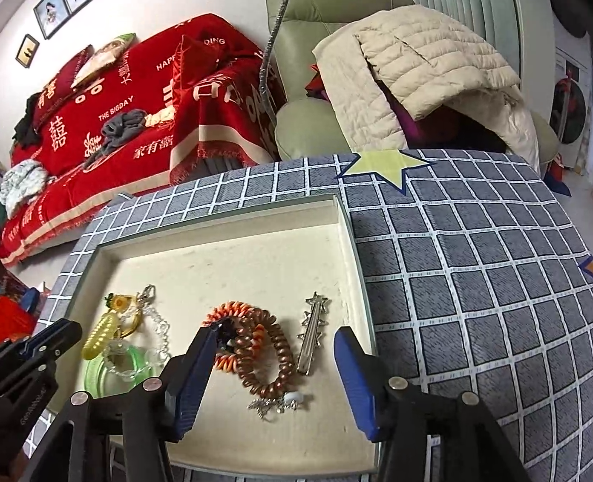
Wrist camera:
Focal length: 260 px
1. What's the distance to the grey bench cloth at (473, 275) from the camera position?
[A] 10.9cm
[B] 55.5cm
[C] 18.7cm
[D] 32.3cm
[C]
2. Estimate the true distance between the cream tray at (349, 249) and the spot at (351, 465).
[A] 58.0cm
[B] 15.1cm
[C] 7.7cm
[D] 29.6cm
[B]
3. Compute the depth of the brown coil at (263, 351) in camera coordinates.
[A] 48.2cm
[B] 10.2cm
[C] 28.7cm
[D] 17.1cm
[D]
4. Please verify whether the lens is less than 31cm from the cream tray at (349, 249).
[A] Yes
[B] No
[A]
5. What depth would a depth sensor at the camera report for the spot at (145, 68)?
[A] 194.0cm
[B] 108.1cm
[B]
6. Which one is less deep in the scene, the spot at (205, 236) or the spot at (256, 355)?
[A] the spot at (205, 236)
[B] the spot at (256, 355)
[B]
